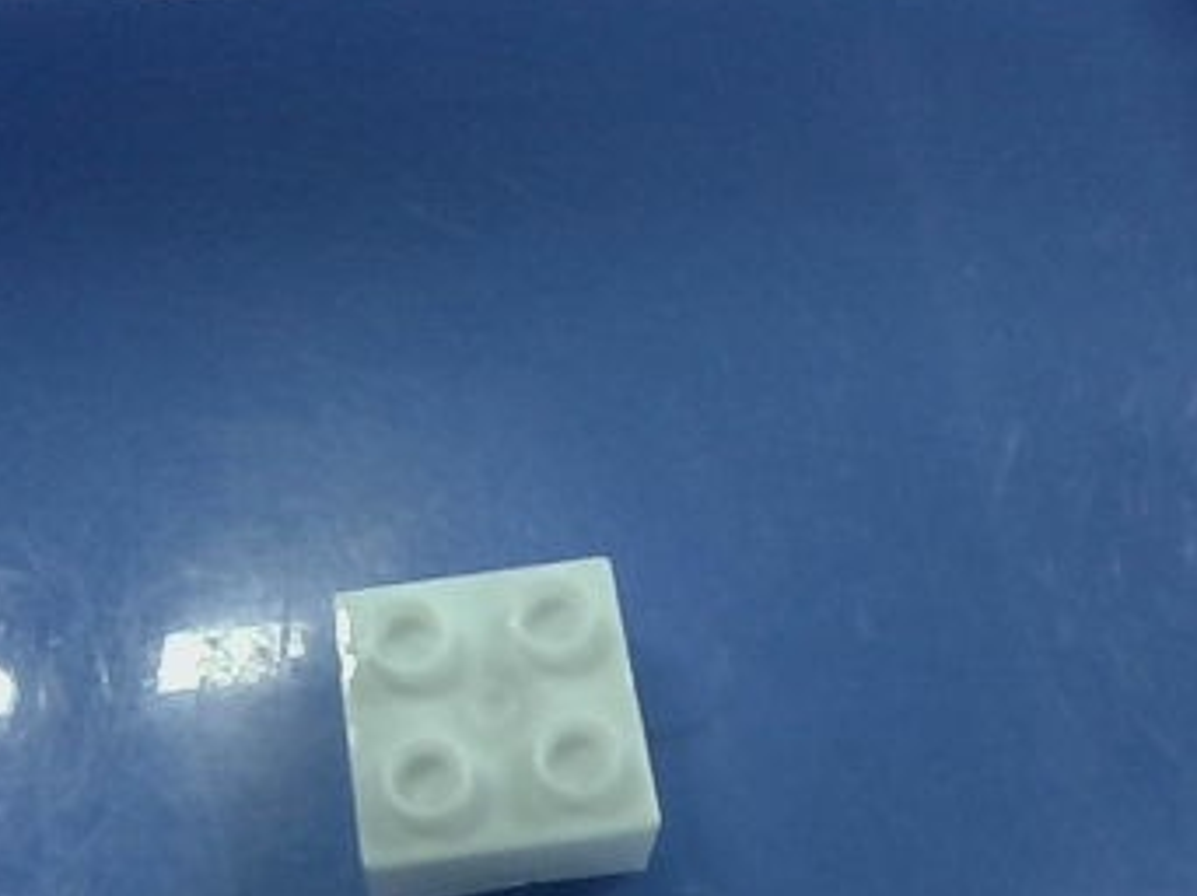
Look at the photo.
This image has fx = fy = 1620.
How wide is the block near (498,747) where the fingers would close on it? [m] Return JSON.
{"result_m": 0.031}
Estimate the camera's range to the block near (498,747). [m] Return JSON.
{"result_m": 0.174}
